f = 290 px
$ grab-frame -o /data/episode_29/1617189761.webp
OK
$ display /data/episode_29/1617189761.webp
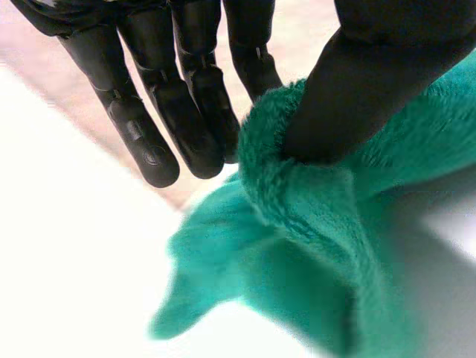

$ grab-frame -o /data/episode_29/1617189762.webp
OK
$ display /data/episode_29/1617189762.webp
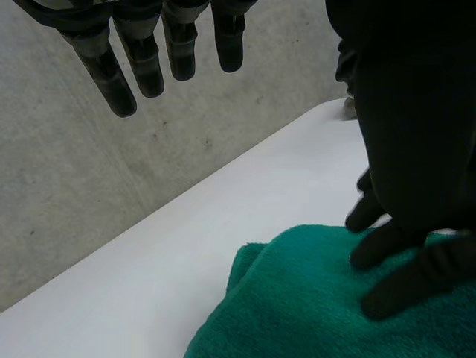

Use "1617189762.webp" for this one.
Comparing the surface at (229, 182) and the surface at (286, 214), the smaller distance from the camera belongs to the surface at (286, 214).
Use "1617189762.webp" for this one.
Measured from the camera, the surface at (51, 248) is 58 centimetres away.
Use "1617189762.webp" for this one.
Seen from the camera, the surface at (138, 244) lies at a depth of 54 centimetres.
